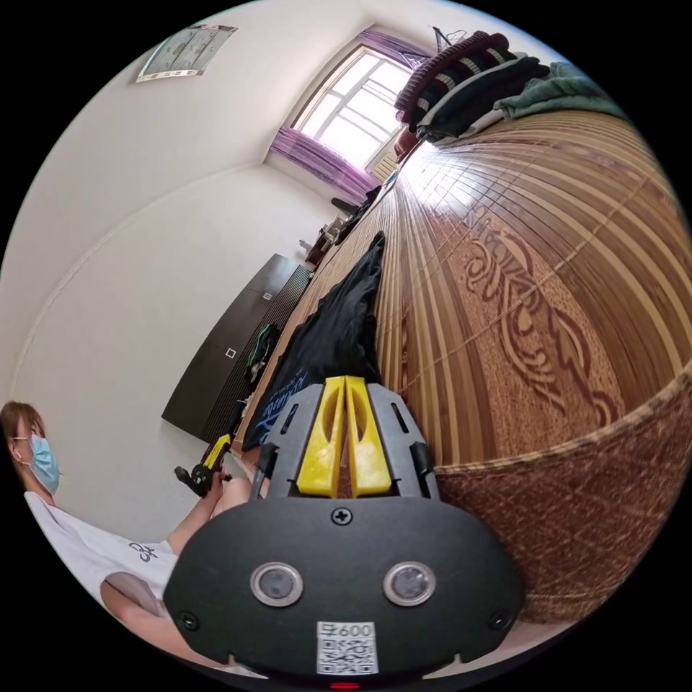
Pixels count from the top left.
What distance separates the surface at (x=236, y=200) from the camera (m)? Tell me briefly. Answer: Somewhere near 2.81 m.
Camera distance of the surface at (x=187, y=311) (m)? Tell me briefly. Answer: Close to 1.99 m.
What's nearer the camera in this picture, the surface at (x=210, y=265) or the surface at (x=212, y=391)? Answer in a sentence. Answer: The closer one is the surface at (x=212, y=391).
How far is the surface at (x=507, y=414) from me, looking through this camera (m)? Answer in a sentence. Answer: The surface at (x=507, y=414) sits about 0.07 m away.
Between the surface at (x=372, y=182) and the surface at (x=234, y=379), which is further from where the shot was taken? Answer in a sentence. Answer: The surface at (x=372, y=182) is deeper.
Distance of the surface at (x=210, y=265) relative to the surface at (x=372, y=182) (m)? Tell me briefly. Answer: approx 3.92 m
